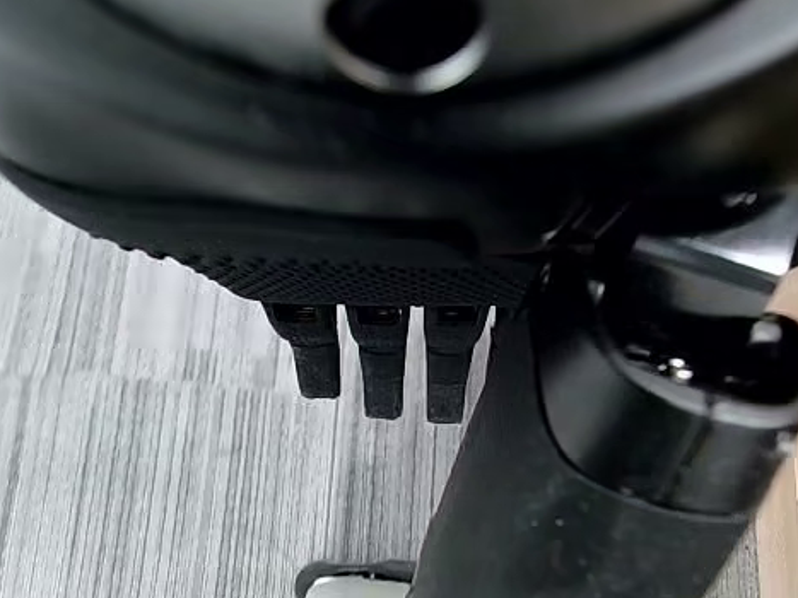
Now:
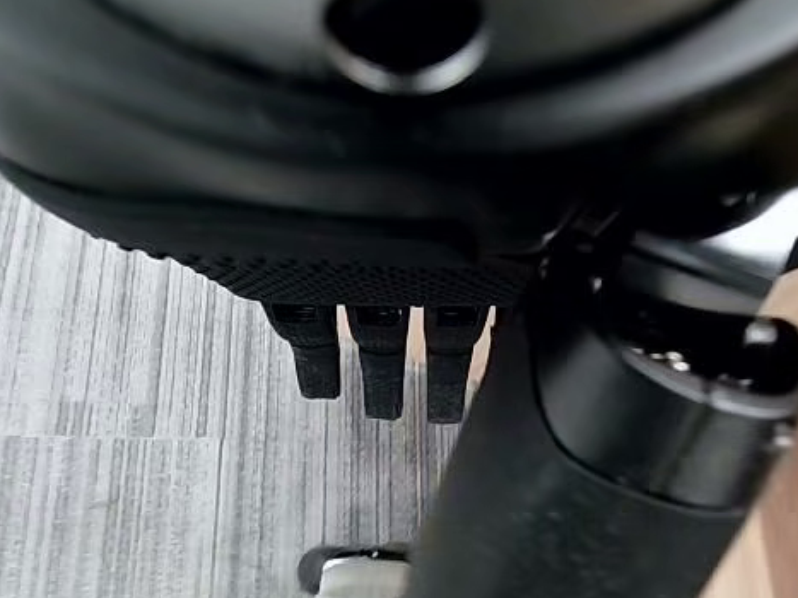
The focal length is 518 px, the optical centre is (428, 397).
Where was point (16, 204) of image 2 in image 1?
hidden
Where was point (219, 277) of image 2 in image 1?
on the gripper
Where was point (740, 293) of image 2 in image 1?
on the gripper
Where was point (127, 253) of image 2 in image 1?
hidden
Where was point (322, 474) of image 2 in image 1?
[427, 439]
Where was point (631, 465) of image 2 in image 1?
on the gripper
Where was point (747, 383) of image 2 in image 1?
on the gripper
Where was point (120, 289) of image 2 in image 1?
hidden
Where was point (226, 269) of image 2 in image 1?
on the gripper
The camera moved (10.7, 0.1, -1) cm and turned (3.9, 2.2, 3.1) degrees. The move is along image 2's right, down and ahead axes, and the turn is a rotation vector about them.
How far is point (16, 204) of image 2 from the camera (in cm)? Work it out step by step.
In image 1: hidden, so can't triangulate
Depth by eye ≈ 64.7 cm
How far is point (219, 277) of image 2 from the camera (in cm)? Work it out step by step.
In image 1: it moves with the camera, so can't triangulate
Depth by eye ≈ 8.0 cm
